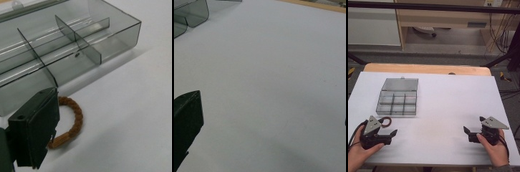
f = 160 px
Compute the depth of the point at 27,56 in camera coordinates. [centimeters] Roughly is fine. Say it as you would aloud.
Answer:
twenty centimetres
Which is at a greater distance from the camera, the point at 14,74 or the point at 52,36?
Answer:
the point at 52,36
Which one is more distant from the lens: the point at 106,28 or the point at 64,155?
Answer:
the point at 106,28
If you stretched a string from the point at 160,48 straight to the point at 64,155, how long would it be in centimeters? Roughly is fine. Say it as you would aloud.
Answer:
nineteen centimetres
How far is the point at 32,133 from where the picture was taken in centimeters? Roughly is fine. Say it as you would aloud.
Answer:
seven centimetres
